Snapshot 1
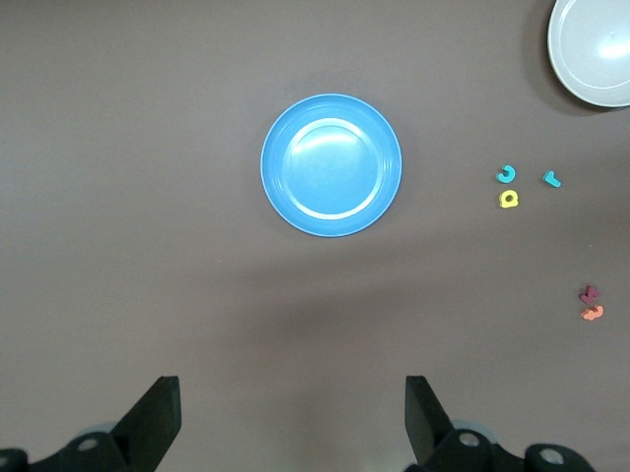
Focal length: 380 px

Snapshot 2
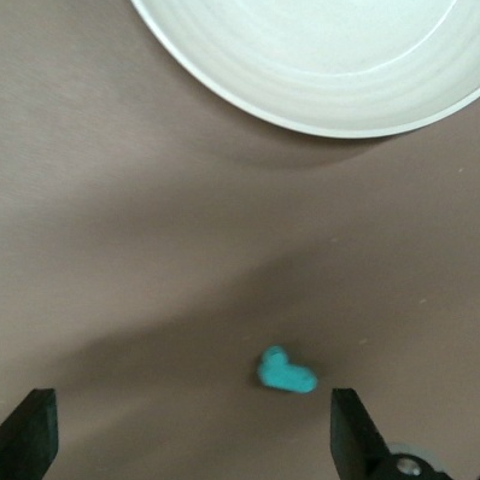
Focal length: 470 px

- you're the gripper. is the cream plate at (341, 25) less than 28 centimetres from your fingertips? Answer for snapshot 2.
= Yes
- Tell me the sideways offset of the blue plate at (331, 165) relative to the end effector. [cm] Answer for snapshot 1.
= right: 3.0
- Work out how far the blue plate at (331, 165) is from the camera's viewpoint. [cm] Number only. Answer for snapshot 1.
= 55.2
